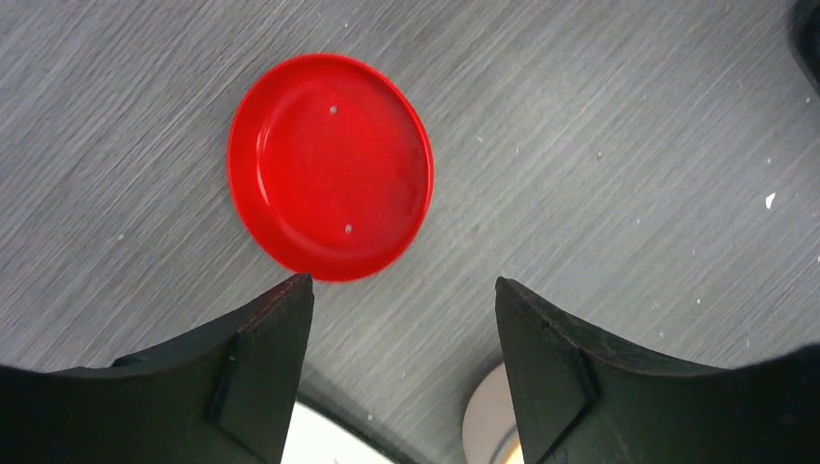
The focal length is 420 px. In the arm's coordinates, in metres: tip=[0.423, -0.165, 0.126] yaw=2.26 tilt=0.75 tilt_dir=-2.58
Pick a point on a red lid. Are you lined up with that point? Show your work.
Red lid: at (332, 154)
Going straight down, the gripper lands at: (390, 252)
Error right in the image ≈ -0.030 m
Error up in the image ≈ 0.052 m
Image right, in the arm's axes = (cos(yaw), sin(yaw)) = (cos(2.26), sin(2.26)) = (-0.636, 0.772)
Image up, in the arm's axes = (-sin(yaw), cos(yaw)) = (-0.772, -0.636)
Move = error right * image right + error up * image up = -0.030 * (-0.636, 0.772) + 0.052 * (-0.772, -0.636) = (-0.021, -0.056) m
Target = tip + move = (0.423, -0.165) + (-0.021, -0.056) = (0.402, -0.221) m
Length of the move = sqrt((-0.021)^2 + (-0.056)^2) = 0.060 m
Lined up (within 0.02 m)? 0.060 >= 0.02, so no
